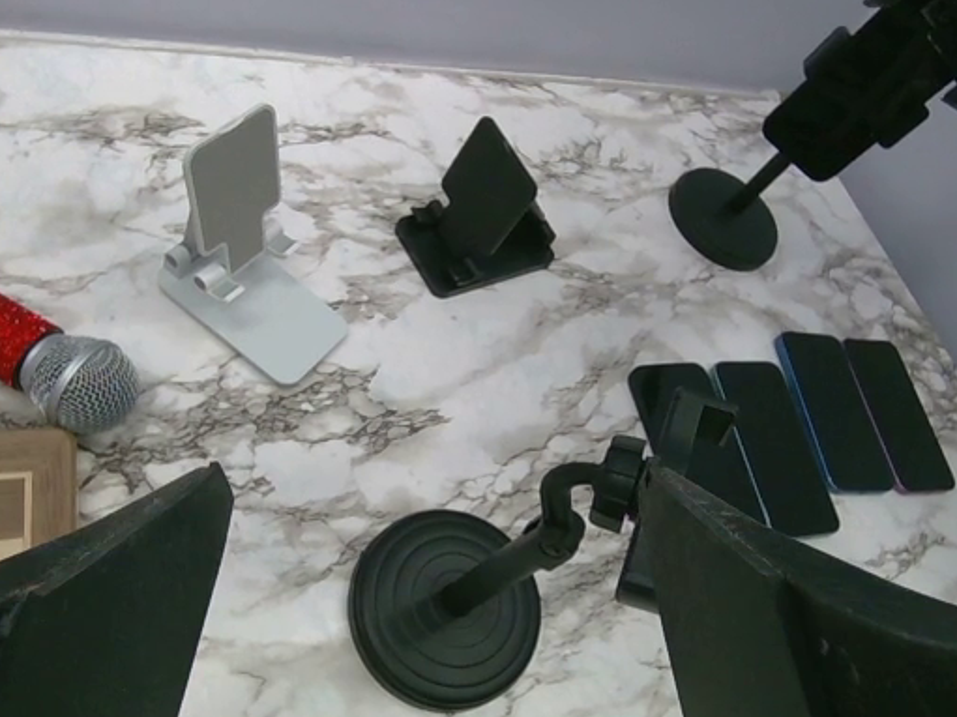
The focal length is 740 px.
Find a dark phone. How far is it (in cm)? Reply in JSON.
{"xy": [884, 384], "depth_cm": 65.0}
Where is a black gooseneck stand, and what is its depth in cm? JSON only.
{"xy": [444, 611], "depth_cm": 40.8}
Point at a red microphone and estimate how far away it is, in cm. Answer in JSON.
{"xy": [77, 377], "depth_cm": 36.1}
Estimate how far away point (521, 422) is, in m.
0.50
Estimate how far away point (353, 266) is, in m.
0.51
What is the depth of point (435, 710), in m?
0.39
